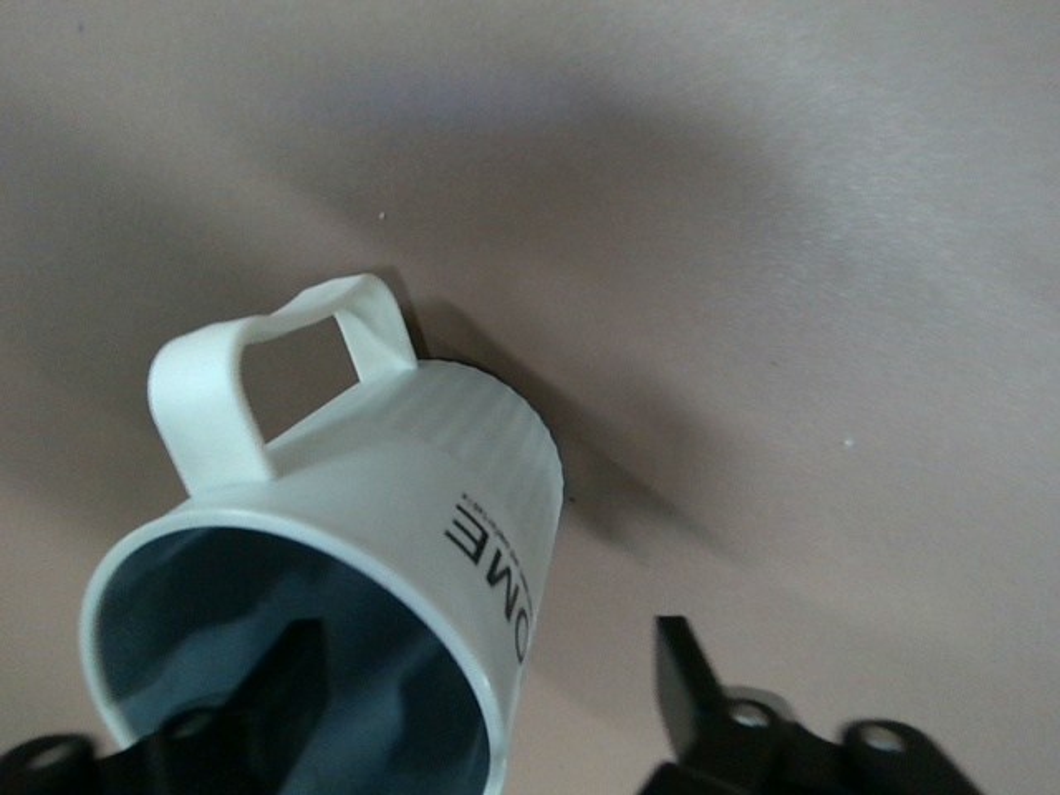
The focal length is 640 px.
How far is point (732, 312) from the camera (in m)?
0.165
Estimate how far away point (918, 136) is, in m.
0.144
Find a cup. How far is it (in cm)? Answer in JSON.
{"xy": [395, 517], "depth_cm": 10.8}
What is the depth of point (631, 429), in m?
0.181
